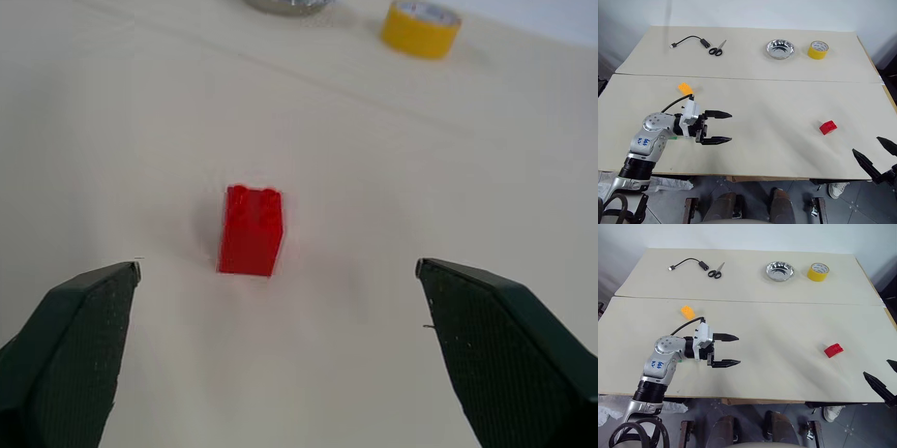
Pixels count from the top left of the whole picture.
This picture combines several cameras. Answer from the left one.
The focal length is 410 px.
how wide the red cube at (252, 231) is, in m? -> ~0.029 m.
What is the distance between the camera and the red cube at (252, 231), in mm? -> ~199 mm.
